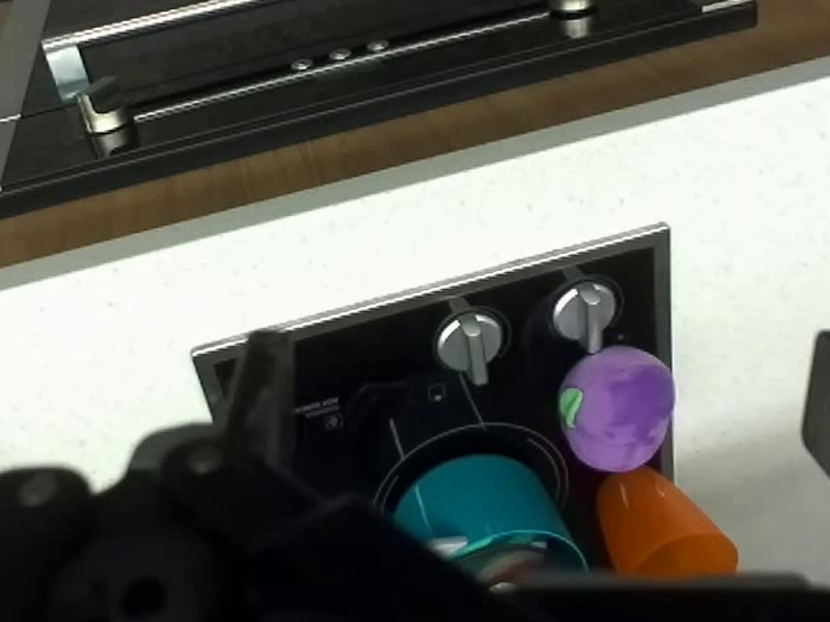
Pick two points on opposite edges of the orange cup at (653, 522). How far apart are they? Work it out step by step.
True span ≈ 7.6 cm
Endpoints: (600, 522), (712, 522)
Span in pixels = 712 - 600 = 112 px
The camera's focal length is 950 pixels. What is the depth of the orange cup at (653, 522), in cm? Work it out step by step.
Distance = focal length · true span / span in pixels = 950 · 7.6 / 112 = 64.5 cm
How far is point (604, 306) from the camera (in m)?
0.58
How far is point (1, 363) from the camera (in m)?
0.55
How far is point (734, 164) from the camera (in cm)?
56.4
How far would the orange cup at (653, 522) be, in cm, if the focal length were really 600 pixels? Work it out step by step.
Distance = focal length · true span / span in pixels = 600 · 7.6 / 112 = 40.7 cm
